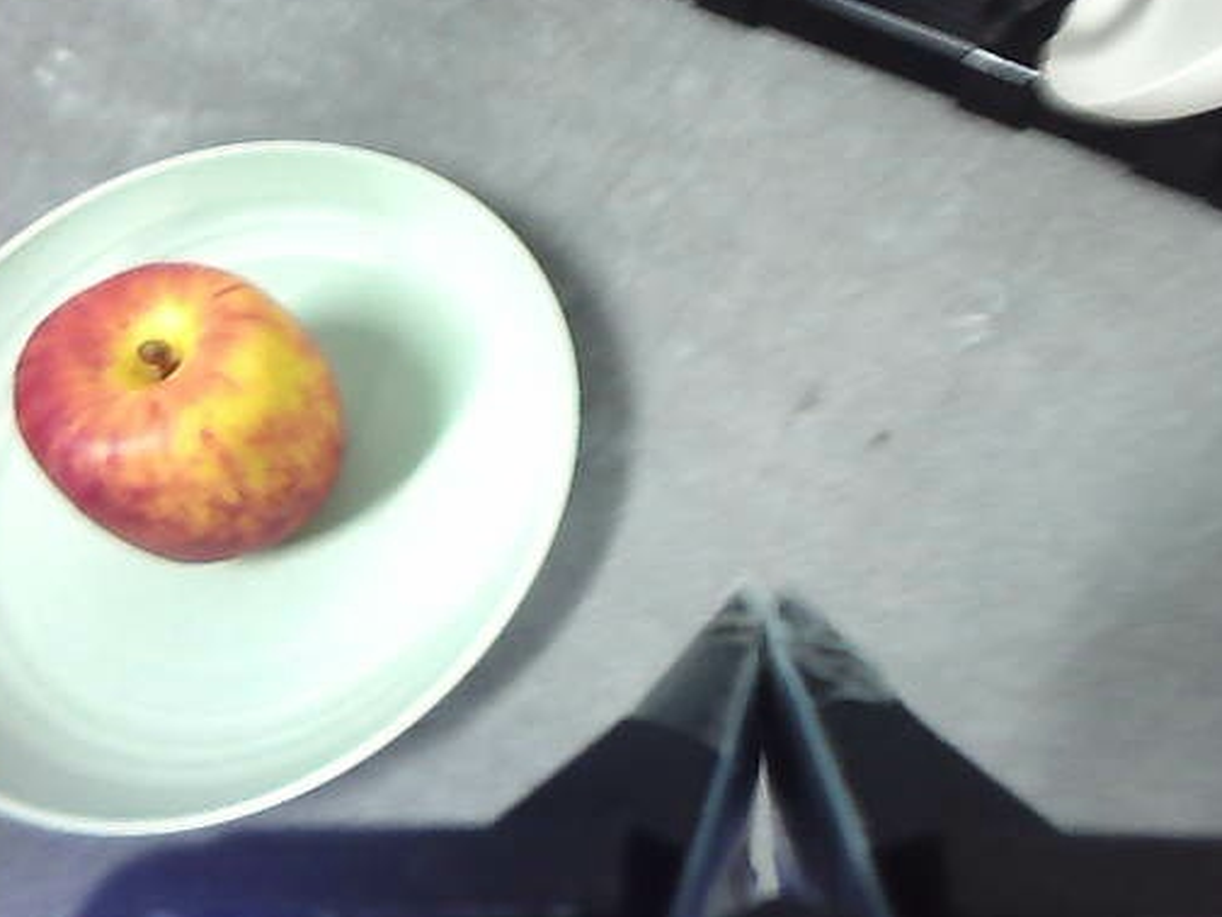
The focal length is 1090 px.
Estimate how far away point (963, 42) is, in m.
0.354
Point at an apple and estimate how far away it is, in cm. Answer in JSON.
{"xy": [178, 408], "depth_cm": 25.0}
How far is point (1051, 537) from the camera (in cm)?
31.0
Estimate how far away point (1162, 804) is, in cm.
28.2
